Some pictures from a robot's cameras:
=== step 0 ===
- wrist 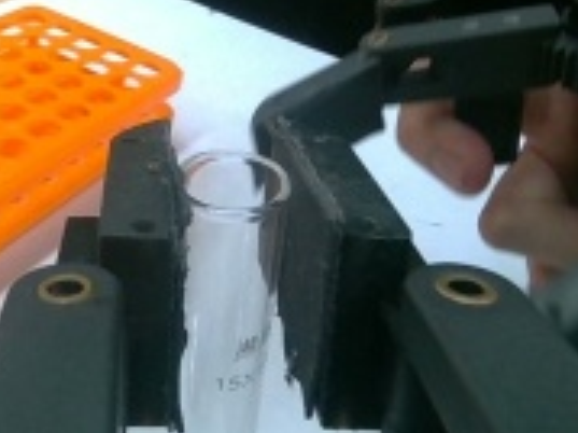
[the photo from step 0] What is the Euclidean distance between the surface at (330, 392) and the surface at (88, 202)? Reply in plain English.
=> approx 11.8 inches
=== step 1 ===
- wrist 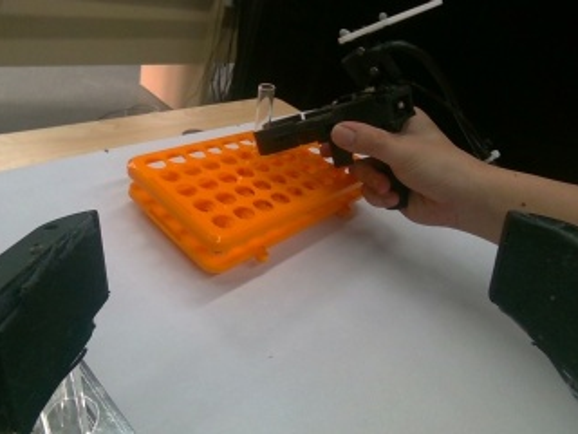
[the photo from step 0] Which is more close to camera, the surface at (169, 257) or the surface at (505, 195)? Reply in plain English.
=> The surface at (169, 257) is closer to the camera.
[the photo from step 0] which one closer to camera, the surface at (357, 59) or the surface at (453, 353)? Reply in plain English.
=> The surface at (453, 353), I think.
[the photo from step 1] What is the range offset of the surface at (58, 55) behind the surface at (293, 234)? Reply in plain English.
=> That's about 39.0 inches.
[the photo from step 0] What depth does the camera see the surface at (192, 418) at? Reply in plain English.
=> Maybe 4.0 inches.
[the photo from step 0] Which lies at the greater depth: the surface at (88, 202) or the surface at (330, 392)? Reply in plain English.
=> the surface at (88, 202)
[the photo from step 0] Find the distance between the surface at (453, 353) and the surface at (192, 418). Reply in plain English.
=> Around 1.8 inches, point to point.
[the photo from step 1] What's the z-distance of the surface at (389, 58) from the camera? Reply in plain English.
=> The camera is 12.5 inches from the surface at (389, 58).
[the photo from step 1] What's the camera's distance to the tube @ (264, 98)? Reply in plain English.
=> 14.3 inches from the camera.
